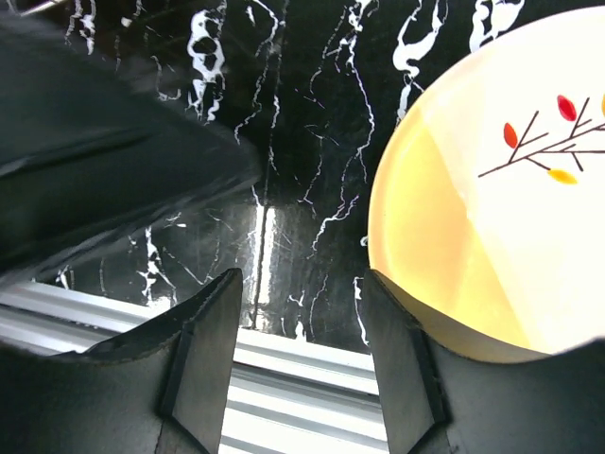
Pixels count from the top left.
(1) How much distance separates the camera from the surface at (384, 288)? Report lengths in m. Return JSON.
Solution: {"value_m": 0.118}
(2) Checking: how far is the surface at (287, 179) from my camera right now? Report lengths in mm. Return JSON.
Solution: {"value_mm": 231}
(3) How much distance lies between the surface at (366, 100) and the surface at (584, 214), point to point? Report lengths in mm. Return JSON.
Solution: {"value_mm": 130}
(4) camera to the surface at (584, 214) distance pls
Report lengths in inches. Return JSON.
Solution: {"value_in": 7.4}
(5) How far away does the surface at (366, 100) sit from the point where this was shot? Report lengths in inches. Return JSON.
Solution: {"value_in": 8.4}
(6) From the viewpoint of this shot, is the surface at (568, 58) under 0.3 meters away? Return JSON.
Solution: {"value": true}
